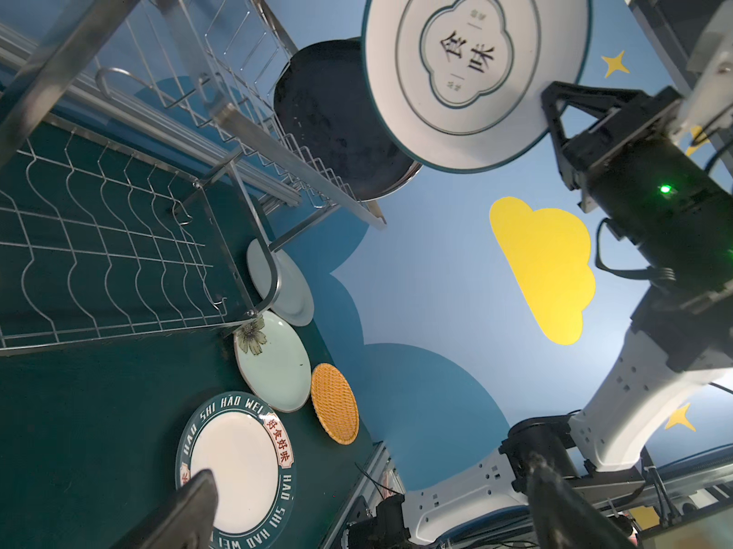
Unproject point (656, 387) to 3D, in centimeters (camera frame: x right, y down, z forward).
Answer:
(28.0, 10.2, 28.1)

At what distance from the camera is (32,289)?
0.319 meters

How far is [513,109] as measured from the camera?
29.5 centimetres

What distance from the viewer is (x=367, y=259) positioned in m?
0.835

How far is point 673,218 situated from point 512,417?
0.637 m

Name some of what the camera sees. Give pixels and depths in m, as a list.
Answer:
- black plate (335,124): 0.387 m

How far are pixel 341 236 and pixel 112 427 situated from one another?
626mm

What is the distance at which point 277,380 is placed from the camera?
0.561m

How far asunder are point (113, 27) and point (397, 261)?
68.6cm

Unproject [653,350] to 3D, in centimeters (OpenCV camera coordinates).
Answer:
(27.5, 6.8, 28.1)

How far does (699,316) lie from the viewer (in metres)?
0.238

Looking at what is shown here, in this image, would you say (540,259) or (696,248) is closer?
(696,248)

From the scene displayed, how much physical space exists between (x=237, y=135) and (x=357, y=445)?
2.281 ft

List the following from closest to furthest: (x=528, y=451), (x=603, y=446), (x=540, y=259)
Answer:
1. (x=603, y=446)
2. (x=528, y=451)
3. (x=540, y=259)

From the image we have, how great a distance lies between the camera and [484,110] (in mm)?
297

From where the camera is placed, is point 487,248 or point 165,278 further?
point 487,248

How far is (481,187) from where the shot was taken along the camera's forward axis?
75.6 centimetres

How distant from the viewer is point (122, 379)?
0.349 meters
